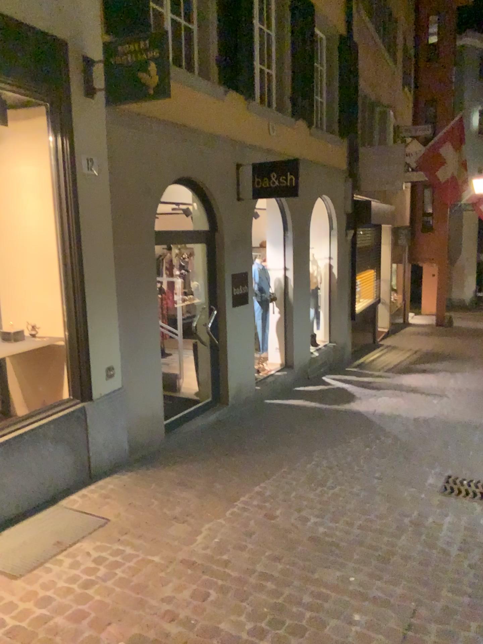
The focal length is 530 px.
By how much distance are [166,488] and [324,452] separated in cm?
158

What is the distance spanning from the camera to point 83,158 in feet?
13.5

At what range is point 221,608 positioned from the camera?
2631 mm

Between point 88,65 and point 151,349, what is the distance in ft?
7.87

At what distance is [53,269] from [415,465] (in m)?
3.47

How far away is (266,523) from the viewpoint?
3564mm

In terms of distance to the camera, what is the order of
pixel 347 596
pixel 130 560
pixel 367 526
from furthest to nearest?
pixel 367 526 → pixel 130 560 → pixel 347 596

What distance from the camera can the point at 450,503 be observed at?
13.1ft

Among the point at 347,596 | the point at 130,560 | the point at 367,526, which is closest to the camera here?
the point at 347,596

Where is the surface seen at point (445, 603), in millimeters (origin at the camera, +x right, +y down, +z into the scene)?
(1044, 1472, 2721)

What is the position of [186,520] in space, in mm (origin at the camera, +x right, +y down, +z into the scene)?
(-362, 1374, 3564)

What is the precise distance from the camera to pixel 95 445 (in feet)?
14.2

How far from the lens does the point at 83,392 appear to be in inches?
169

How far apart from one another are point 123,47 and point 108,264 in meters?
1.65

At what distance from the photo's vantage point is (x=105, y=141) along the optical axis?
14.2 ft

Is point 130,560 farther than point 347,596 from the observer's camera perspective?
Yes

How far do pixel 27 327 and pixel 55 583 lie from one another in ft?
6.92

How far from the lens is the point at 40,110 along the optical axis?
3938 millimetres

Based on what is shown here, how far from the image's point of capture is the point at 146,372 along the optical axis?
192 inches

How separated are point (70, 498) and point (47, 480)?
0.21 meters

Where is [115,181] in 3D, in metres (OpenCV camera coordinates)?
(-1.05, -1.13, 4.51)
